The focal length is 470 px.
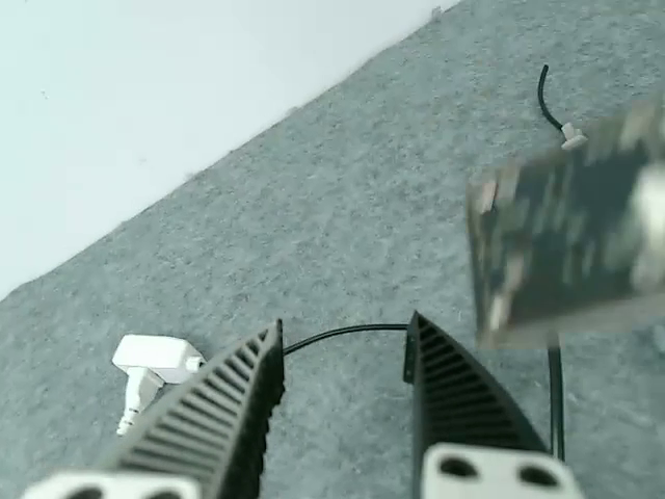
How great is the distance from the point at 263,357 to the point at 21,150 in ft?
1.202

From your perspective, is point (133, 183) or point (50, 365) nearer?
point (50, 365)

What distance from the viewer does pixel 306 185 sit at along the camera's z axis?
39.7cm

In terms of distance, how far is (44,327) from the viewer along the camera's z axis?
38.0 centimetres

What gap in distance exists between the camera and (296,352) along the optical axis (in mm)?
291

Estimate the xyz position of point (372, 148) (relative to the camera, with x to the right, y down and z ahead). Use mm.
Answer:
(36, -88, 403)

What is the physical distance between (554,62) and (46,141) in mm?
426

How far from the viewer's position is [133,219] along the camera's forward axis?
17.47 inches

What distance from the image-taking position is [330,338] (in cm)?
29.0

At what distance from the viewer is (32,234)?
16.05 inches

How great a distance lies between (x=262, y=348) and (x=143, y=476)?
0.131 ft

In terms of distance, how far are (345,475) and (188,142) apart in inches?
12.99

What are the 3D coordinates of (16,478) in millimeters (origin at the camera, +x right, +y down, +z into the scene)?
(-198, 144, 293)

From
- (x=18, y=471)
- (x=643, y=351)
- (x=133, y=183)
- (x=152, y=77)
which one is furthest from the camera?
(x=133, y=183)

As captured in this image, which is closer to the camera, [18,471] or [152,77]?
[18,471]

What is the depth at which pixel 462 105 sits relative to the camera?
402 mm

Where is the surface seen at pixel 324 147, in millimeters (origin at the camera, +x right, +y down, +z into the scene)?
(-5, -94, 426)

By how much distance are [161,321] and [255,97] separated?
0.236 m

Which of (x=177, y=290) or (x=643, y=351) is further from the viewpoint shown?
(x=177, y=290)

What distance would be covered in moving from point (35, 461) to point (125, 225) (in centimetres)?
21.4

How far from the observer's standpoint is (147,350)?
29.1cm

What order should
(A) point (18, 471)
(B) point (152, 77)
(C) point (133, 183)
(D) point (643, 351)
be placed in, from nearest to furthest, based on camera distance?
(D) point (643, 351) < (A) point (18, 471) < (B) point (152, 77) < (C) point (133, 183)

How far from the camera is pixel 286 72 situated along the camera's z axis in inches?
18.15
